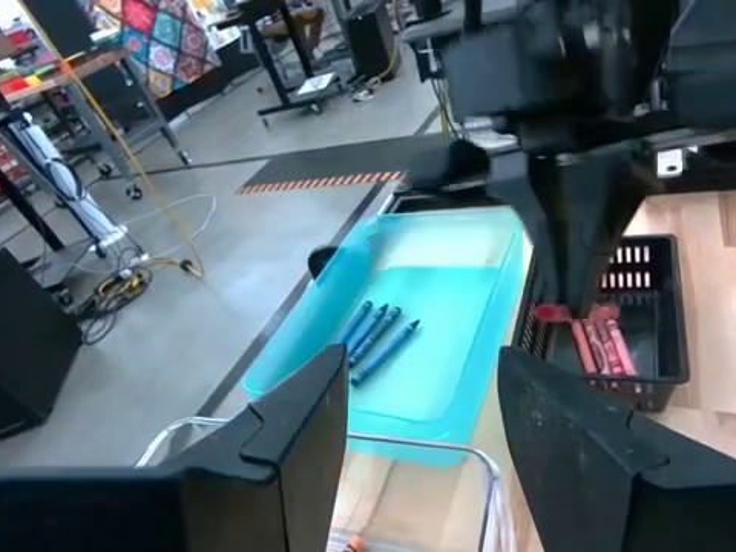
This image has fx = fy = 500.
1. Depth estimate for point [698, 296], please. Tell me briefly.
Close to 0.40 m.
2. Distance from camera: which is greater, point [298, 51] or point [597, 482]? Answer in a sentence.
Point [298, 51] is farther.
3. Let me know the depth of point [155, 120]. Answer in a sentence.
It's about 4.36 m away.
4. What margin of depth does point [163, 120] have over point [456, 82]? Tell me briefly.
Around 4.16 m, I think.
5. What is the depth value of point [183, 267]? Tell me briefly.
2.74 m.
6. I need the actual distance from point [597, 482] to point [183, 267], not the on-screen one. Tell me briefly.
2.87 m
